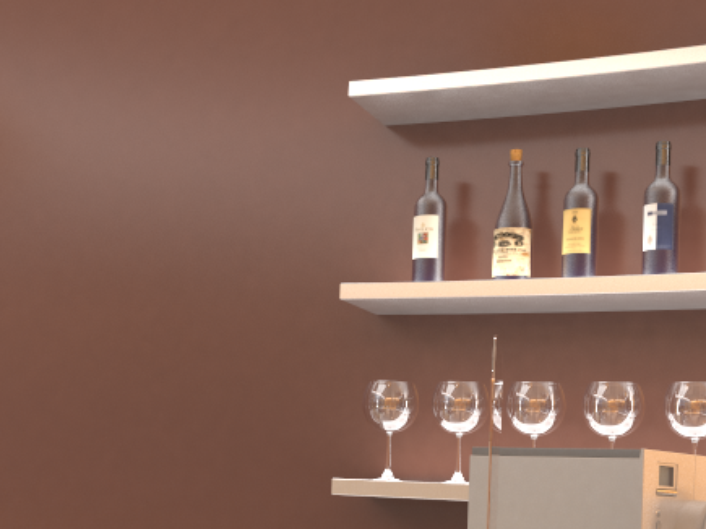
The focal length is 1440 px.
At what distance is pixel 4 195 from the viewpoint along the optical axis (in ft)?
12.0

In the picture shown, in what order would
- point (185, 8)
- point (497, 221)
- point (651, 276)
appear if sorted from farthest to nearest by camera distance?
point (185, 8) > point (497, 221) > point (651, 276)

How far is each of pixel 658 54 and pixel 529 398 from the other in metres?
0.73

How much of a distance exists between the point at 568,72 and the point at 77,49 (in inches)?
51.7

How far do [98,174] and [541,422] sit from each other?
1.31 metres

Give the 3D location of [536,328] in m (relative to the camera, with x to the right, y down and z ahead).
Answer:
(0.40, 0.14, 3.23)

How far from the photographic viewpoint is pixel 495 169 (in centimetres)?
333

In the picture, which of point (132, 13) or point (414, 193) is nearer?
point (414, 193)

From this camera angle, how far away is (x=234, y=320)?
136 inches

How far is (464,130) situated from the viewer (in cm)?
337

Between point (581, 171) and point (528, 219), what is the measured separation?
0.48 ft

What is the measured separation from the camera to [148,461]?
345cm

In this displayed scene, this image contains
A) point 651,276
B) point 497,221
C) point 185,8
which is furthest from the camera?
point 185,8

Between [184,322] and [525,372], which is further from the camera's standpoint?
[184,322]

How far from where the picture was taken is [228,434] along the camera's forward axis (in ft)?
11.2

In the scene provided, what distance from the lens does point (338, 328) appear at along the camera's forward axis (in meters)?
3.39

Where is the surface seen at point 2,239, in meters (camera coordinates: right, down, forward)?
(-0.89, -0.07, 3.63)

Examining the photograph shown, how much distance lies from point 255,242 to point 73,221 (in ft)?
1.59

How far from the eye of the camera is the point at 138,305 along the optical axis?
353 cm

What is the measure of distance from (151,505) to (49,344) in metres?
0.49

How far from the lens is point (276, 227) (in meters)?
3.47

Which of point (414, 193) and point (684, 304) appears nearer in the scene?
point (684, 304)

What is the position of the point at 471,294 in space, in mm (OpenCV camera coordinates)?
(243, 64, 3035)
